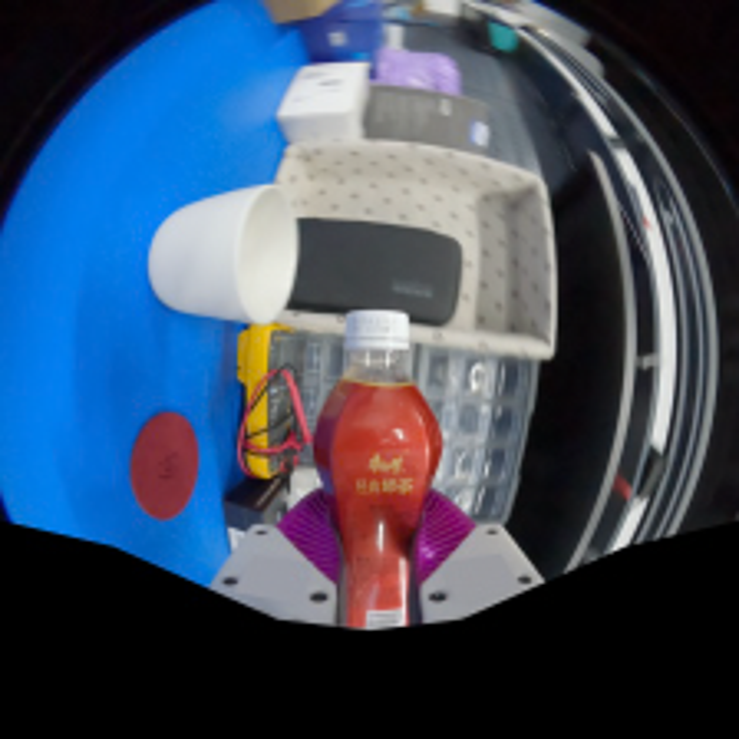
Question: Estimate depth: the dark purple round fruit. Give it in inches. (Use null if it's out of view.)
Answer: null

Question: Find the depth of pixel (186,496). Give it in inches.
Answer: 7.5

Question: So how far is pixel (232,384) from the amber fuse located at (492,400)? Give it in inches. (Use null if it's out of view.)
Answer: null

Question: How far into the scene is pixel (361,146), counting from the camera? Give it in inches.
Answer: 11.1

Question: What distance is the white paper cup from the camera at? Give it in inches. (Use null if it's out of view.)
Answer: 4.5

